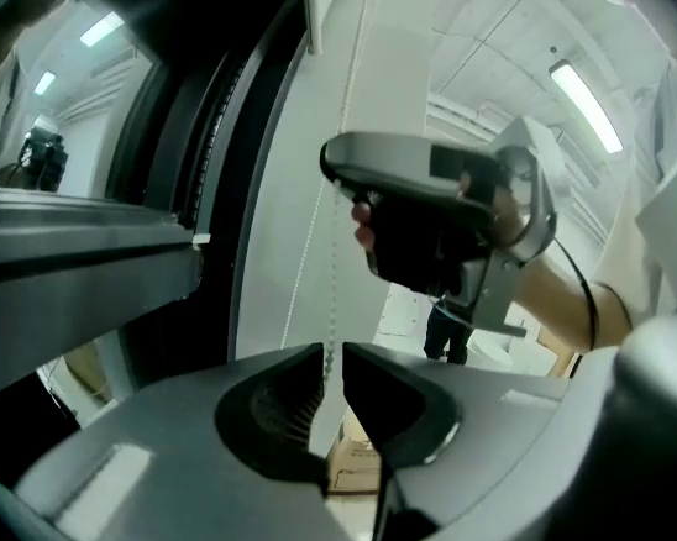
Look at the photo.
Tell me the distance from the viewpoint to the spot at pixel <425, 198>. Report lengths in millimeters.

Maybe 91 millimeters.

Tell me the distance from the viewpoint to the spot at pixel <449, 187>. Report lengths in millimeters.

Maybe 84 millimeters.

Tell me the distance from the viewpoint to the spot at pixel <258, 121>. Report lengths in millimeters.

Maybe 199 millimeters.

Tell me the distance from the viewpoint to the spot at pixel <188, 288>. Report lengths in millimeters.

Maybe 215 millimeters.

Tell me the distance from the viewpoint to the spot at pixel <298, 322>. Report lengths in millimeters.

Maybe 304 millimeters.

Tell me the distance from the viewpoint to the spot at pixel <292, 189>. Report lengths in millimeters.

Maybe 254 millimeters.

